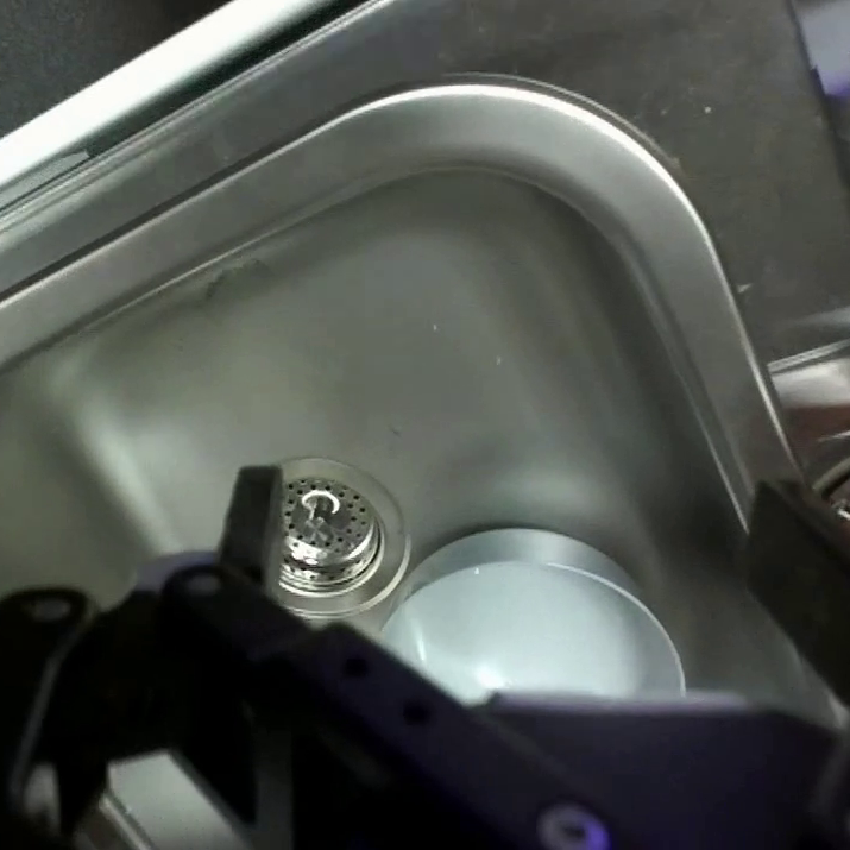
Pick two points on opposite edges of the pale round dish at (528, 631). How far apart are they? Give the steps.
Real span: about 15.0 cm
Edge pixels: (390, 615), (651, 611)
Span in pixels = sqrt((651 - 390)^2 + (615 - 611)^2) = 261 px
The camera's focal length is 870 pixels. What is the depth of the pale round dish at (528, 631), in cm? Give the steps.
Depth = focal length * real span / span in pixels = 870 * 15.0 / 261 = 50.0 cm
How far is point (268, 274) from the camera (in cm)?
47.8
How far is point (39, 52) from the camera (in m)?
1.088
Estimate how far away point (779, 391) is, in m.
0.336
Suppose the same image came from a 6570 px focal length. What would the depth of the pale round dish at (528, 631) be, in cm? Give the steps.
Depth = focal length * real span / span in pixels = 6570 * 15.0 / 261 = 377.6 cm
